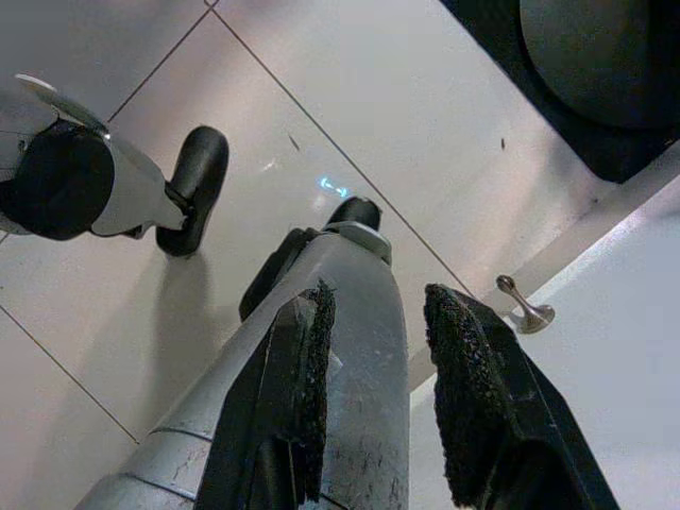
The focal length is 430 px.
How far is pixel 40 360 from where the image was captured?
708 mm

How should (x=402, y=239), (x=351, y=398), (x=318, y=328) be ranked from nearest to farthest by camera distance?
(x=318, y=328) < (x=351, y=398) < (x=402, y=239)

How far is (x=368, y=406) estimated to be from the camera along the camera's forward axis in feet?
0.441

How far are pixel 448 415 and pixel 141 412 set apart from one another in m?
0.728

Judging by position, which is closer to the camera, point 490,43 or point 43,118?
point 43,118

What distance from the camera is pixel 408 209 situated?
63.4cm

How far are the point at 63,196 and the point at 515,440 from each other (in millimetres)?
333

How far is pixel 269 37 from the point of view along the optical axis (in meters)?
0.623

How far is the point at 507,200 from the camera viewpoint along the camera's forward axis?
0.621 m

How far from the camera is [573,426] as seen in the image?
6.9 cm

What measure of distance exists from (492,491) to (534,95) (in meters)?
0.640

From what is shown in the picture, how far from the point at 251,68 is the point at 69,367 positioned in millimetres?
561

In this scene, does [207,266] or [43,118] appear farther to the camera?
[207,266]

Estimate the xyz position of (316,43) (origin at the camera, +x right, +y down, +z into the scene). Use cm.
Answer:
(-3.5, -29.4, 62.0)

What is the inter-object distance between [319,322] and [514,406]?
4.3cm

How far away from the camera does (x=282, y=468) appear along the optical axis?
2.68 inches

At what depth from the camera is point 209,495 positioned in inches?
2.55

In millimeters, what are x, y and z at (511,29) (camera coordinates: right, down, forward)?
(240, -304, 599)

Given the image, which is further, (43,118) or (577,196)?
(577,196)

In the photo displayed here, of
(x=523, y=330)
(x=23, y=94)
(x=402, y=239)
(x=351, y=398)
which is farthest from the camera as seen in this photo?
(x=402, y=239)

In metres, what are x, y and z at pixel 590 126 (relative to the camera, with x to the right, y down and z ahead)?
(0.351, -0.168, 0.601)

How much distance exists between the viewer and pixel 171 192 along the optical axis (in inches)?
21.63

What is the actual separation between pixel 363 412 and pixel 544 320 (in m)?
0.427
